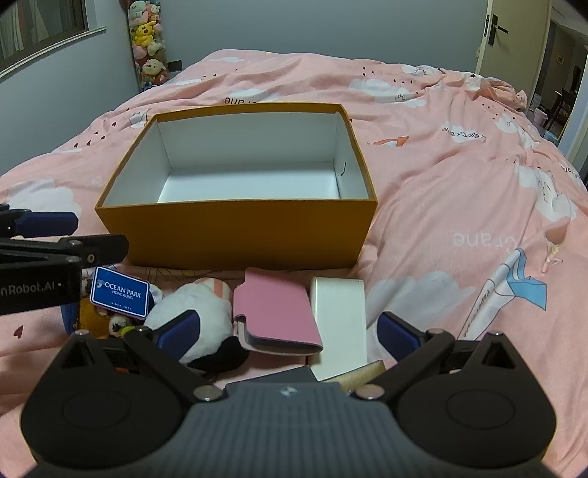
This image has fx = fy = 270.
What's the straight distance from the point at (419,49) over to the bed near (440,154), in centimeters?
Roughly 176.6 cm in a straight line.
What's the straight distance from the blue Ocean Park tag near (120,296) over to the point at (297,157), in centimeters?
Roughly 35.1 cm in a straight line.
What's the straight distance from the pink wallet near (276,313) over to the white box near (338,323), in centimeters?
Roughly 6.9 cm in a straight line.
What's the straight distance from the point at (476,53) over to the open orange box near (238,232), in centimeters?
Roughly 223.4 cm in a straight line.
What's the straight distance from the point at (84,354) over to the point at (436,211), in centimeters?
Roughly 35.6 cm in a straight line.
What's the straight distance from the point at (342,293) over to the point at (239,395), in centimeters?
Roughly 25.0 cm in a straight line.
